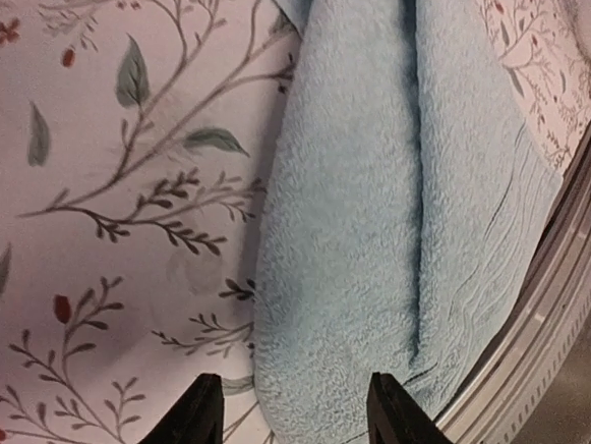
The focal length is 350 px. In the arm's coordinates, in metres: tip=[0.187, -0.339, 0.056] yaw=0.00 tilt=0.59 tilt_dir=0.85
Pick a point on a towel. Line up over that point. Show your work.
Towel: pixel (414, 190)
Going straight down, the gripper lands at: (250, 339)
Offset right in the image ≈ 0.085 m
Offset up in the image ≈ 0.063 m
Image right, in the arm's axes = (cos(yaw), sin(yaw)) = (cos(0.00), sin(0.00)) = (1.000, 0.000)
Image up, in the arm's axes = (-sin(yaw), cos(yaw)) = (0.000, 1.000)
Move = offset right × image right + offset up × image up = 0.085 × (1.000, 0.000) + 0.063 × (0.000, 1.000) = (0.085, 0.063) m
New position = tip + move = (0.187, -0.339) + (0.085, 0.063) = (0.272, -0.276) m
Length of the move = √(0.085² + 0.063²) = 0.106 m
Lined up before moving (within 0.02 m)? 0.106 ≥ 0.02, so no
